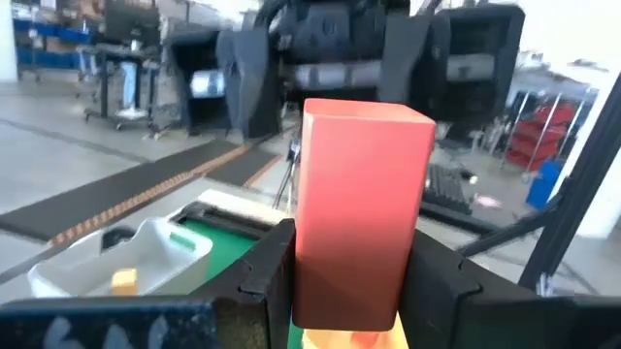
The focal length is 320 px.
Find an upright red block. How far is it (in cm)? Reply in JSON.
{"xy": [362, 209], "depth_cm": 7.5}
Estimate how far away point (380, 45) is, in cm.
16.9
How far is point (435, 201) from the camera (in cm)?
99.1
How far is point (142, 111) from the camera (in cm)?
405.3
